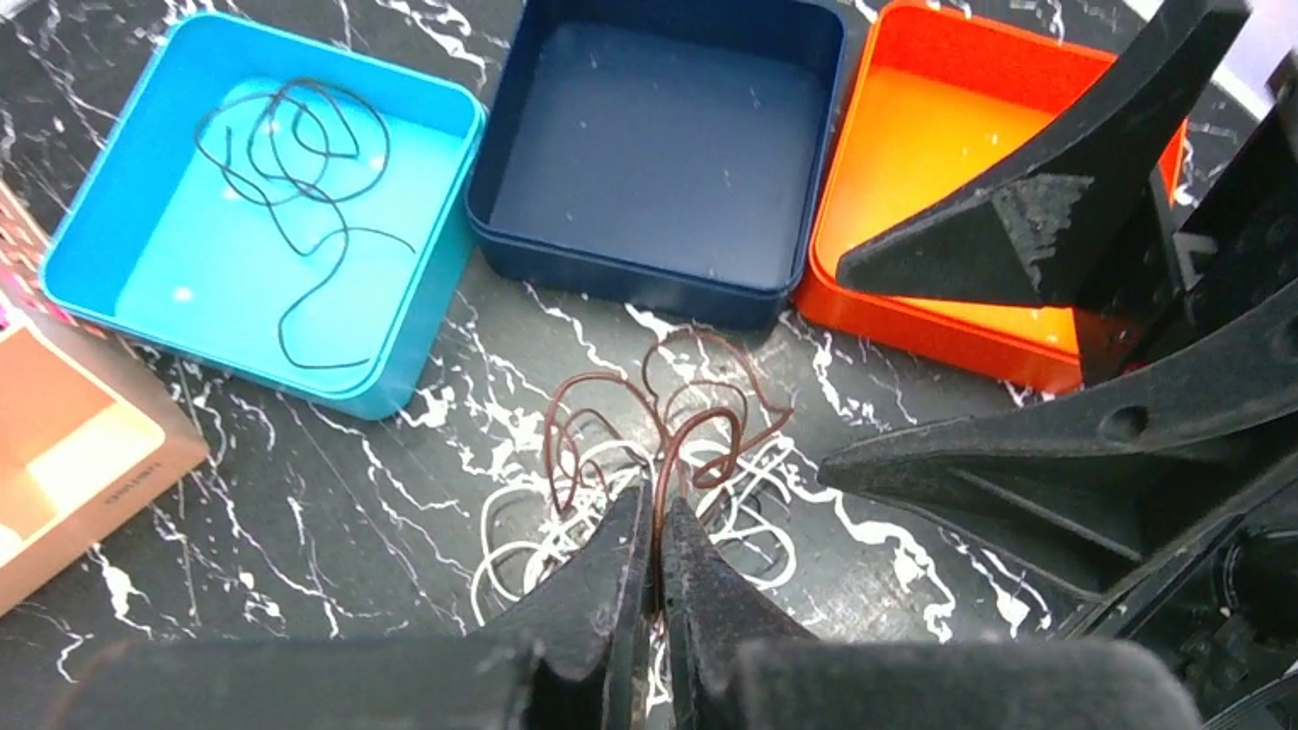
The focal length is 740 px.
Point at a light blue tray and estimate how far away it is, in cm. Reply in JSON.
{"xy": [172, 264], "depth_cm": 43.0}
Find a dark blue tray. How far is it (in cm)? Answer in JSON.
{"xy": [642, 191], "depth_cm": 45.0}
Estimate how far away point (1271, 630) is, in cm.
38.6
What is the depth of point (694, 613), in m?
0.084
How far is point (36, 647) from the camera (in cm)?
38.5
